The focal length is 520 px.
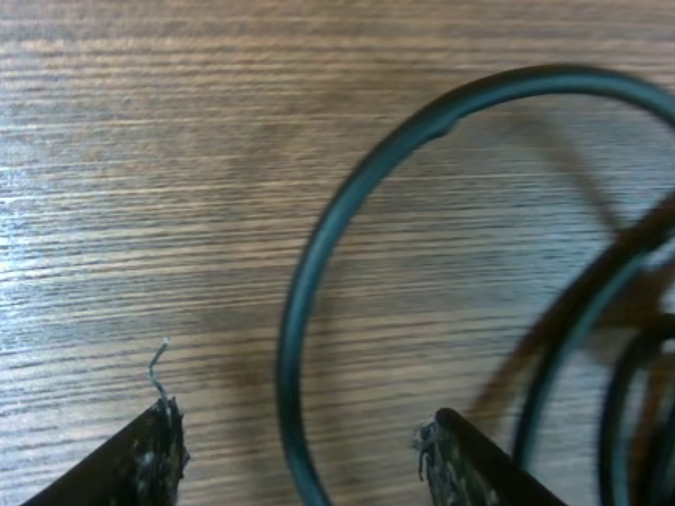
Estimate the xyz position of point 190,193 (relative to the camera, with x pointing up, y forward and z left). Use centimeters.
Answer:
(1.3, 11.3, 3.3)

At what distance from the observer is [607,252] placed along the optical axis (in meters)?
0.137

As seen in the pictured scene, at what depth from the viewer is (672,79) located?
0.137m

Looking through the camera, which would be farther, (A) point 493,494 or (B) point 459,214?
(B) point 459,214

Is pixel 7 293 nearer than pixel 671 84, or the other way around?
pixel 7 293

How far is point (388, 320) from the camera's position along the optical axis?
0.126 m

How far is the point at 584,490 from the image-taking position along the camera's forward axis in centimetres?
14.2

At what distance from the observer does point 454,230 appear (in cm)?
12.8

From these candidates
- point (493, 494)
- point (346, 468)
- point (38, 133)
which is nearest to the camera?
point (493, 494)

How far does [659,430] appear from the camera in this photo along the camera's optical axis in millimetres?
145

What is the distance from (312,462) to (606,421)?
3.18 inches

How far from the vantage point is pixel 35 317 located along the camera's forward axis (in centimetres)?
10.9

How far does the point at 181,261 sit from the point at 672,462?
5.61 inches

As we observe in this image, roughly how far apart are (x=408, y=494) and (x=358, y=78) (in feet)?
0.339

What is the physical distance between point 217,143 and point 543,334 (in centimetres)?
9.5

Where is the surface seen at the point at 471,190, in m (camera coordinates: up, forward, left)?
(0.015, 0.128, -0.033)

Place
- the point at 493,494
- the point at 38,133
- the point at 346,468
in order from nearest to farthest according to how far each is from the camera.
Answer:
the point at 493,494
the point at 38,133
the point at 346,468

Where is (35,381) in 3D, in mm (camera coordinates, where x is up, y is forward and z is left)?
(-29, 110, 67)

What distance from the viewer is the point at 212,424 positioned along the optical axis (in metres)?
0.119

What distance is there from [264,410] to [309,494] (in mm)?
23

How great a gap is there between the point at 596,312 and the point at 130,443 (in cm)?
11.7

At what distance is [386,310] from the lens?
0.412ft

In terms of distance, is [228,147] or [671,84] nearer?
[228,147]
